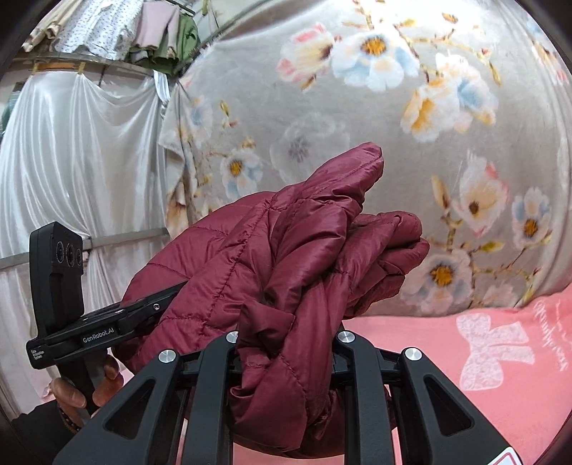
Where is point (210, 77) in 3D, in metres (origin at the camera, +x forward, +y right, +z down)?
(0.570, -0.262, -0.553)

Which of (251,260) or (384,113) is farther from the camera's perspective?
(384,113)

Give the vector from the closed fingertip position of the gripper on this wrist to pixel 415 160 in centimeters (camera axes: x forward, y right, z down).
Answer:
(28.9, 28.9, -21.6)

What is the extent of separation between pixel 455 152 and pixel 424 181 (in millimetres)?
114

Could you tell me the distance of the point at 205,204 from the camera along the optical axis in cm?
75.1

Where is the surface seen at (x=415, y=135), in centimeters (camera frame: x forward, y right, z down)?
(39.8, 29.1, -23.5)

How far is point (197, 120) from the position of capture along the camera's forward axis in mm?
649

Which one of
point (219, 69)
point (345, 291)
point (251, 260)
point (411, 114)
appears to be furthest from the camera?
point (219, 69)

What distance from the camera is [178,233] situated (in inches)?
29.81

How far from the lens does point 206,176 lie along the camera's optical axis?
70.9 cm

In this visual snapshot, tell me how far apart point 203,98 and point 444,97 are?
723mm

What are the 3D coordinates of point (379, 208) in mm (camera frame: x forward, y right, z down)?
(487, 216, -73)

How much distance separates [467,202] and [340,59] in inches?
18.21

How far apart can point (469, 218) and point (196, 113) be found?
2.903ft

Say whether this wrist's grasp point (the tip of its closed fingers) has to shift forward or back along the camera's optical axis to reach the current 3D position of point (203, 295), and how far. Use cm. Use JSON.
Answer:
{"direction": "back", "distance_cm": 2.1}

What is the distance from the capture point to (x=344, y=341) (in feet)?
0.246

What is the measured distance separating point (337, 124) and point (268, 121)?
7.54 inches

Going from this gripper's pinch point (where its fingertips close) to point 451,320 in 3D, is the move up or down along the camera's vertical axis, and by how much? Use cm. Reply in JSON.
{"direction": "down", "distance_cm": 19.4}

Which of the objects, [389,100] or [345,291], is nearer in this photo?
[345,291]

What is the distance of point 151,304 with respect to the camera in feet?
0.406

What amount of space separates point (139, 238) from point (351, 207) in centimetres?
80.6

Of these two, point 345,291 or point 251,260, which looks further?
point 251,260

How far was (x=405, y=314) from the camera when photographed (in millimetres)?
563

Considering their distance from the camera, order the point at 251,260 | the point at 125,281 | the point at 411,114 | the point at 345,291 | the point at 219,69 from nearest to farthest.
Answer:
the point at 345,291 < the point at 251,260 < the point at 411,114 < the point at 219,69 < the point at 125,281

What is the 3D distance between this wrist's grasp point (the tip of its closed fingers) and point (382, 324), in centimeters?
55.5

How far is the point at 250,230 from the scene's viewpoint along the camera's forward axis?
0.436 feet

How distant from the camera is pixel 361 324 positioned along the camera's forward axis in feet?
1.956
